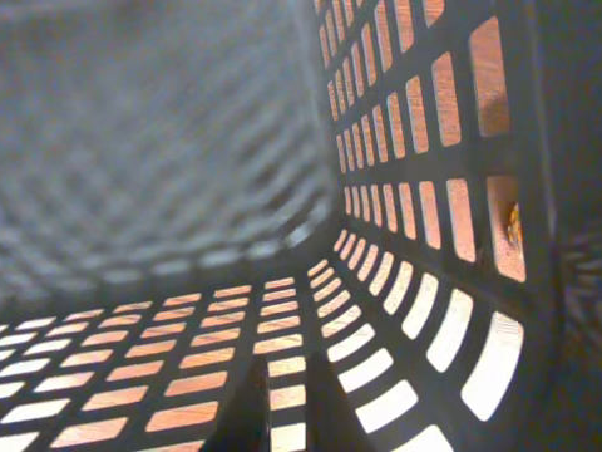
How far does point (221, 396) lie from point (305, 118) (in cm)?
20.3

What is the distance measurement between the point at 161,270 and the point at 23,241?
10.6cm

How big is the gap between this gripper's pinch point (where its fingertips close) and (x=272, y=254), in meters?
0.211

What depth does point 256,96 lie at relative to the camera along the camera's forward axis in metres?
0.292

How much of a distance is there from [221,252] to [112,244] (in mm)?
82

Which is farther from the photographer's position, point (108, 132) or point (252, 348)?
point (108, 132)

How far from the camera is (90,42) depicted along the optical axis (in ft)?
0.939

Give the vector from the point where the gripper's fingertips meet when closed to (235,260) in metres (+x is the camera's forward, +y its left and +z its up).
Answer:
(0.210, 0.048, 0.009)

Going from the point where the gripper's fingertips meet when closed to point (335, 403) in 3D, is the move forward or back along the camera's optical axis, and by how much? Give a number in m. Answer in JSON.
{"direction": "back", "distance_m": 0.025}

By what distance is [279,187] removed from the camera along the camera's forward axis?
0.299m

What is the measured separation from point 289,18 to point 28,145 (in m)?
0.212

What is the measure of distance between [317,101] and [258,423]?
0.258m

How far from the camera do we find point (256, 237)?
303mm

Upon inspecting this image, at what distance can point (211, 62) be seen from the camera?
0.949 feet

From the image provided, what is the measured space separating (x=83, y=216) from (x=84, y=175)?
0.031 m

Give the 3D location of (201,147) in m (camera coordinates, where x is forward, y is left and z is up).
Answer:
(0.296, 0.073, 0.057)

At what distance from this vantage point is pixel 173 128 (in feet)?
0.964

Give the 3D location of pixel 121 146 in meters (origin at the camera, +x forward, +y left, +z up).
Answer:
(0.295, 0.132, 0.058)

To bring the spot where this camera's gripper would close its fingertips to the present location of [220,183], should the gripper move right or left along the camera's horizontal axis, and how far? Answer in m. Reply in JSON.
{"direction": "left", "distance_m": 0.058}

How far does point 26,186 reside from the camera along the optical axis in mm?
296

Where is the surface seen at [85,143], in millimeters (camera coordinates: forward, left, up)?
(294, 158, 60)

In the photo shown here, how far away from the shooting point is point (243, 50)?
0.289m

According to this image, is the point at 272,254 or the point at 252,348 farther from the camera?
the point at 272,254

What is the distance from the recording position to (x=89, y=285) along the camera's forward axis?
30.4 cm
